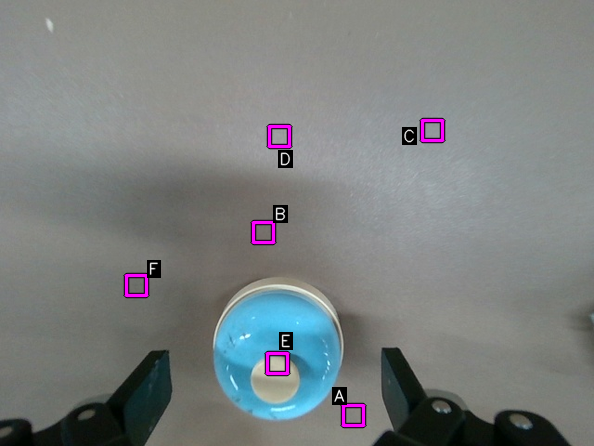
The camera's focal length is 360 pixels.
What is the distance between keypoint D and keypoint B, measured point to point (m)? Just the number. 0.047
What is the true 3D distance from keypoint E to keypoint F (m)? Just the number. 0.085
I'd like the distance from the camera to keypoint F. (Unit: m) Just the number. 0.180
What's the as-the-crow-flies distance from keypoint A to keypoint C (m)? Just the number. 0.150
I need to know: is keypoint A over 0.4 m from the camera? no
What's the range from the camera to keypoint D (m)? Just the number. 0.172
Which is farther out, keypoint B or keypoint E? keypoint B
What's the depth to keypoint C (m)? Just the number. 0.171
